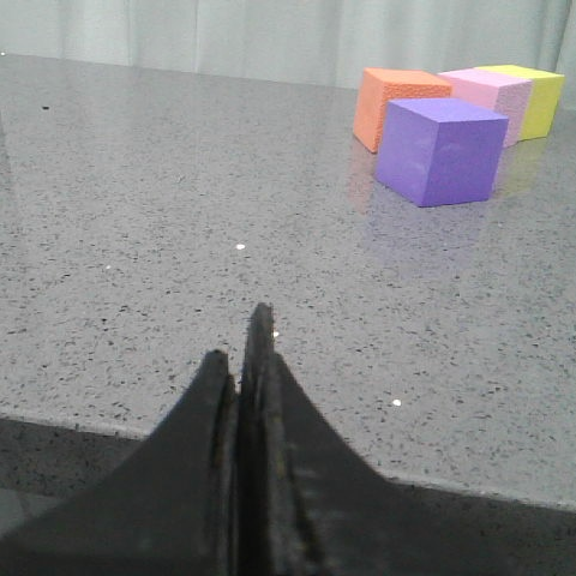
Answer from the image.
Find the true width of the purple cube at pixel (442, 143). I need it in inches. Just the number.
3.2
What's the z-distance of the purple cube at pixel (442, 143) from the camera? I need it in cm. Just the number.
38.5
